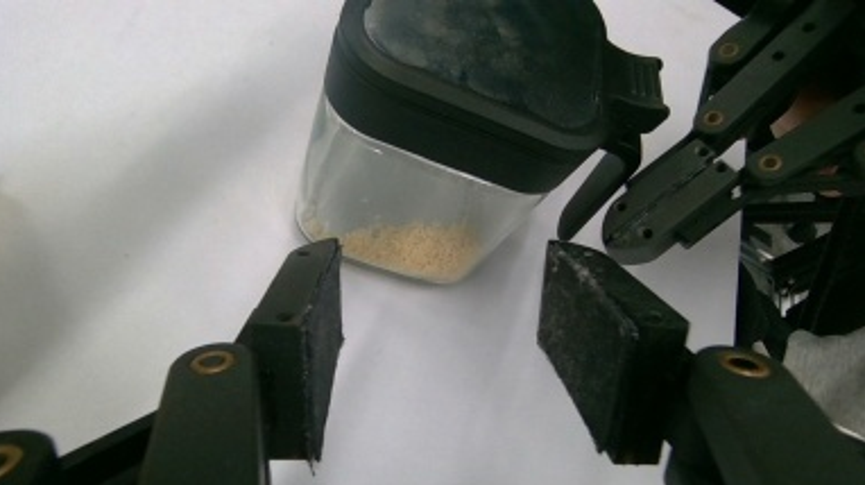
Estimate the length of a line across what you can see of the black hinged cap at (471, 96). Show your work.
Physical span ~ 9.3 cm
Endpoints: (327, 96), (660, 96)
Span in pixels = 660 - 327 = 333 px
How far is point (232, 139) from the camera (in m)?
0.195
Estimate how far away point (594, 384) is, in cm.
8.4
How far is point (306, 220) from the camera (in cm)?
17.7
